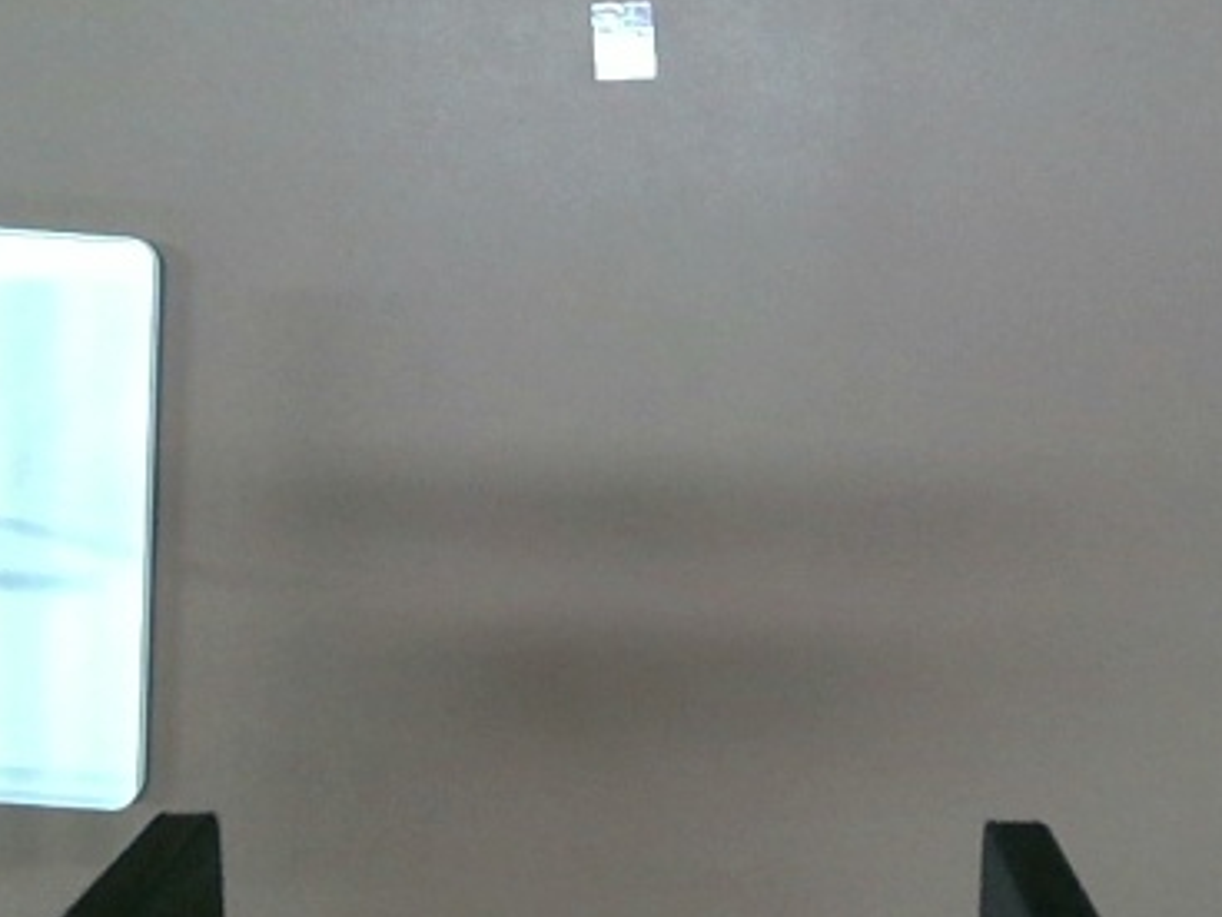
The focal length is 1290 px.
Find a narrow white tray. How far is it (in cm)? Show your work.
Location: (68, 297)
Edge pixels: (15, 801), (24, 229)
Size in pixels = √((24 - 15)² + (801 - 229)²) = 572 px
True size ≈ 24.0 cm
Depth = focal length × true size / size in pixels = 1290 × 24.0 / 572 = 54.1 cm
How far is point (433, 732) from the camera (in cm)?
54.8
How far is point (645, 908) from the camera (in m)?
0.558
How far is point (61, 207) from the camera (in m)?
0.524
